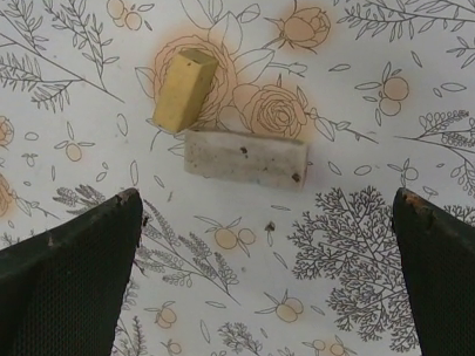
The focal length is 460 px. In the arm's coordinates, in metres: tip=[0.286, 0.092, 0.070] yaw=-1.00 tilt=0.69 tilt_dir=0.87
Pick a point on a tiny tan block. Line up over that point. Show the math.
Tiny tan block: at (192, 67)
Spot straight below the gripper: (294, 161)
Offset right in the image ~ -0.039 m
Offset up in the image ~ 0.039 m
Image right, in the arm's axes = (cos(yaw), sin(yaw)) = (cos(-1.00), sin(-1.00)) = (0.540, -0.841)
Image up, in the arm's axes = (-sin(yaw), cos(yaw)) = (0.841, 0.540)
Move = offset right * image right + offset up * image up = -0.039 * (0.540, -0.841) + 0.039 * (0.841, 0.540) = (0.012, 0.054) m
New position = tip + move = (0.286, 0.092) + (0.012, 0.054) = (0.298, 0.146) m
Distance to move = sqrt(0.012**2 + 0.054**2) = 0.055 m
Lined up already (within 0.02 m)? 0.055 >= 0.02, so no
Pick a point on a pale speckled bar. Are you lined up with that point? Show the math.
Pale speckled bar: at (244, 158)
Spot straight below the gripper: (294, 161)
Offset right in the image ~ -0.021 m
Offset up in the image ~ 0.000 m
Image right, in the arm's axes = (cos(yaw), sin(yaw)) = (cos(-1.00), sin(-1.00)) = (0.540, -0.841)
Image up, in the arm's axes = (-sin(yaw), cos(yaw)) = (0.841, 0.540)
Move = offset right * image right + offset up * image up = -0.021 * (0.540, -0.841) + 0.000 * (0.841, 0.540) = (-0.011, 0.018) m
New position = tip + move = (0.286, 0.092) + (-0.011, 0.018) = (0.275, 0.110) m
Distance to move = sqrt((-0.011)**2 + 0.018**2) = 0.021 m
Lined up (within 0.02 m)? 0.021 >= 0.02, so no
